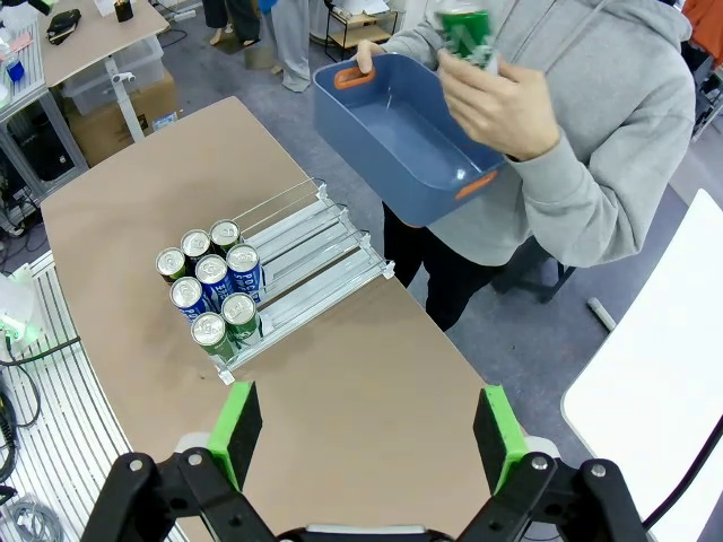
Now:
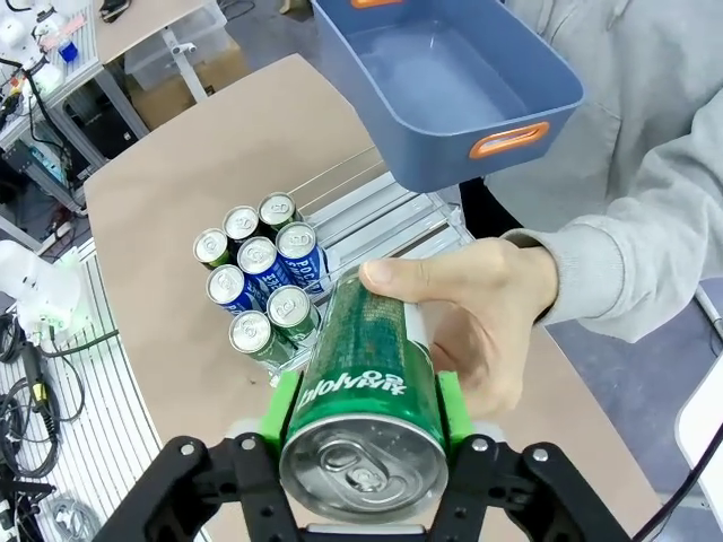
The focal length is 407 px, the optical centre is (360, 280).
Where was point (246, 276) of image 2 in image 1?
[203, 285]
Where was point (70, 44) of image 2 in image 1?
[18, 63]
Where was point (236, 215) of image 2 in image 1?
[191, 236]
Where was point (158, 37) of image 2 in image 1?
[101, 64]
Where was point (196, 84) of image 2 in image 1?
[130, 112]
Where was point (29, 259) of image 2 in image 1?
out of view
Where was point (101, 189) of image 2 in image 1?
[57, 211]
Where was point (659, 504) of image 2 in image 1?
hidden
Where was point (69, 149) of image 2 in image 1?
[6, 168]
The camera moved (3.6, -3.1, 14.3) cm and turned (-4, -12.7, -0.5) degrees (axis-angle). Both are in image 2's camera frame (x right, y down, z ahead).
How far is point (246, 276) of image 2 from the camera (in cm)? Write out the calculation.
Match in image 1: (203, 285)
Lens distortion: too large to triangulate
Estimated depth ≈ 50.0 cm
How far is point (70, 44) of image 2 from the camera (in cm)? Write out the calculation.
Match in image 1: (18, 63)
Lens distortion: too large to triangulate
Estimated depth ≈ 120.8 cm
